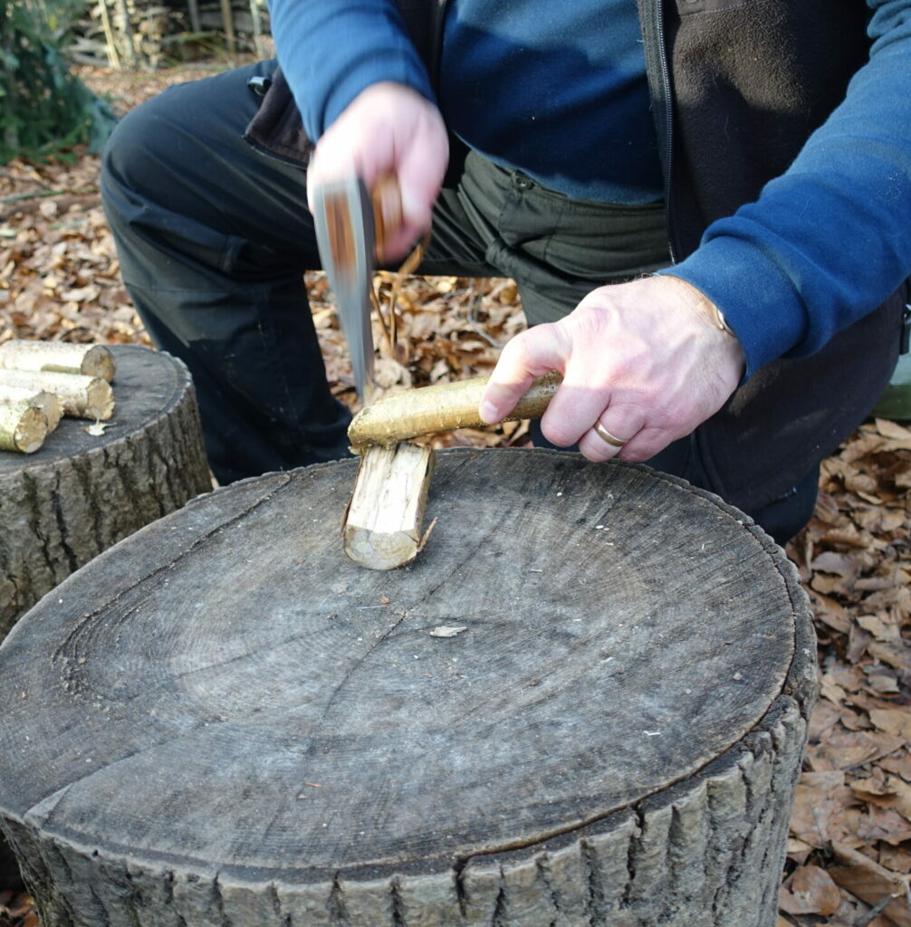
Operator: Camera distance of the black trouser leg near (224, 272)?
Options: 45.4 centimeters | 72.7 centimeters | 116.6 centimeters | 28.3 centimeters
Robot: 116.6 centimeters
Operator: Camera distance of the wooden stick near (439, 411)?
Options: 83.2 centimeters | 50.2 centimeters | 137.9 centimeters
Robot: 83.2 centimeters
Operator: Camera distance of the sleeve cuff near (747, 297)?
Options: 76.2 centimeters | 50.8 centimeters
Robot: 76.2 centimeters
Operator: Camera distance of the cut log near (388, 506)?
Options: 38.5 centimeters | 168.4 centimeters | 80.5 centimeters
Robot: 80.5 centimeters
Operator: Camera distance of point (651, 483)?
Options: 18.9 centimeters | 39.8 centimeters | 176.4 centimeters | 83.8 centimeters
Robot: 83.8 centimeters
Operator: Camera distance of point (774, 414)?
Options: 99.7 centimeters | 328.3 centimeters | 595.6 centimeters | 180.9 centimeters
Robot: 99.7 centimeters
